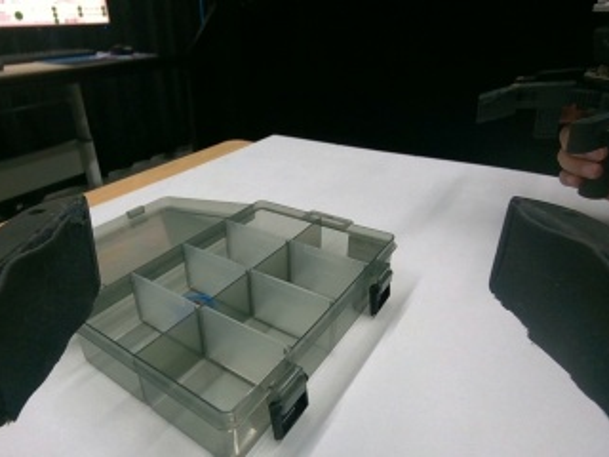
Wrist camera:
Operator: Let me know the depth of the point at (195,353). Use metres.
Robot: ~0.247 m
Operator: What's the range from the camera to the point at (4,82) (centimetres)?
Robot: ~100.4 cm
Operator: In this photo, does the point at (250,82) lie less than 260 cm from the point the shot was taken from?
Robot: Yes
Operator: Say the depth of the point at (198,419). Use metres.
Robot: ~0.194 m
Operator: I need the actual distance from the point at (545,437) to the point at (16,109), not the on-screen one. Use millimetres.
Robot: ~1920 mm
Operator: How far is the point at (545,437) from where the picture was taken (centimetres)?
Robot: ~21.8 cm
